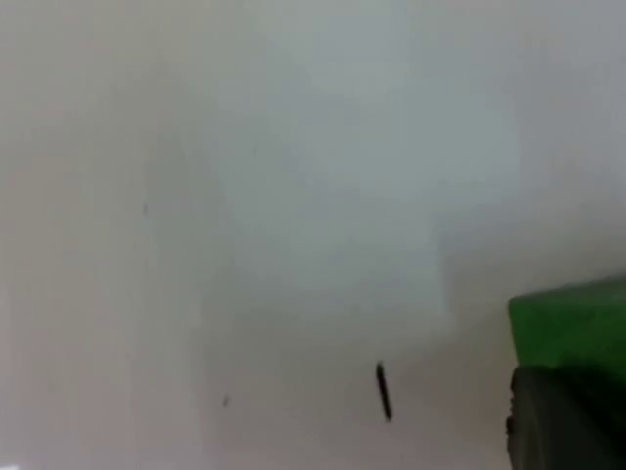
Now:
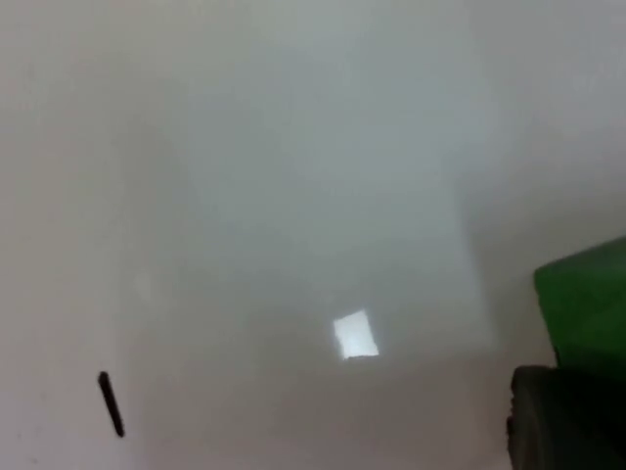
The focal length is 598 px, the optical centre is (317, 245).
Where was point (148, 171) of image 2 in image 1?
[406, 220]
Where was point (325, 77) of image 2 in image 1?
[547, 155]
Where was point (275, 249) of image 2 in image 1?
[499, 292]
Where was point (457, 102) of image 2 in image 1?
out of view
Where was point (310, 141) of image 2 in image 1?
[532, 206]
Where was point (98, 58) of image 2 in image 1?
[377, 129]
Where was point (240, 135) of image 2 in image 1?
[477, 197]
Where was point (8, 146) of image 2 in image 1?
[308, 192]
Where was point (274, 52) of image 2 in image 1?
[508, 133]
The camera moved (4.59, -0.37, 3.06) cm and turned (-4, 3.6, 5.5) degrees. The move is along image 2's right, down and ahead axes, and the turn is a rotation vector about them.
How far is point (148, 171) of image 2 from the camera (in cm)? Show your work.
Match in image 1: (406, 220)
Lens distortion: small
Without the rotation = (406, 220) rotated by (4, -3.6, -5.5) degrees = (364, 172)
Shift in x = 364 − 148 = 216 px
Pixels from centre = 364 − 317 = 47 px
Depth = (focal length × move right − pixels from centre × move ahead) / shift = (598 × 4.59 − 47 × 3.06) / 216 = (2744.82 − 143.82) / 216 = 2601 / 216 = 12.0 cm
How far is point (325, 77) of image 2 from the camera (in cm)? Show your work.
Match in image 1: (547, 155)
Lens distortion: small
Without the rotation = (547, 155) rotated by (4, -3.6, -5.5) degrees = (496, 94)
Shift in x = 496 − 325 = 171 px
Pixels from centre = 496 − 317 = 179 px
Depth = (focal length × move right − pixels from centre × move ahead) / shift = (598 × 4.59 − 179 × 3.06) / 171 = (2744.82 − 547.74) / 171 = 2197.08 / 171 = 12.8 cm
